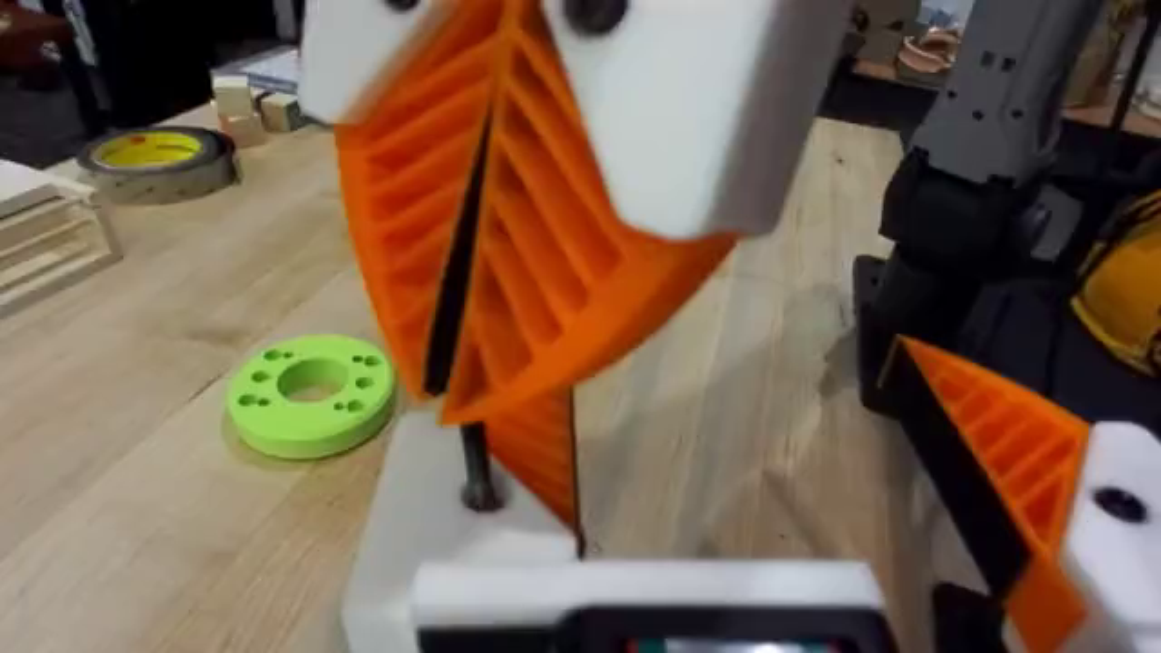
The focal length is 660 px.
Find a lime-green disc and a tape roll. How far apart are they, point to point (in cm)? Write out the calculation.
Lime-green disc: pixel (312, 389), depth: about 39.1 cm
Tape roll: pixel (155, 164), depth: about 57.4 cm
Offset in the image plane: about 27.7 cm
Depth offset = 57.4 - 39.1 = 18.3 cm
Straight-line distance = sqrt(offset in the image plane^2 + depth offset^2) = sqrt(27.7^2 + 18.3^2) = 33.2 cm
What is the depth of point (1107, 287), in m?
1.316
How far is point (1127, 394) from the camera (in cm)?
118.6
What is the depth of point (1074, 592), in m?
0.120
